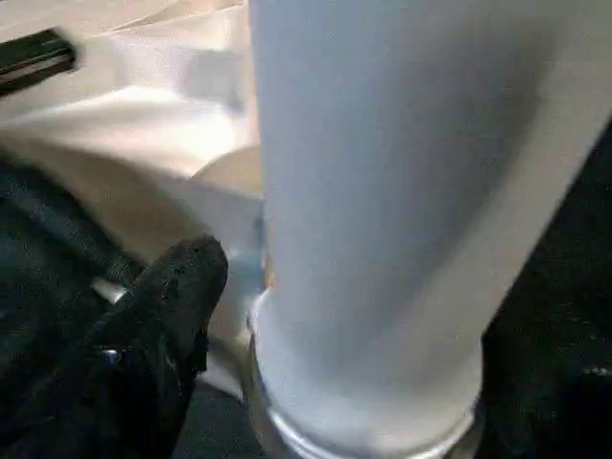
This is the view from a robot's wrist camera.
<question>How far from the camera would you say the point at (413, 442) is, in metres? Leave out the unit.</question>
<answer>0.083</answer>
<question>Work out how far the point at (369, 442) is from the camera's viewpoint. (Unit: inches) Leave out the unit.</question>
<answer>3.3</answer>
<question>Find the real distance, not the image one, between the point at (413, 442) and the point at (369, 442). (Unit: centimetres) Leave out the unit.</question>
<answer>1.0</answer>
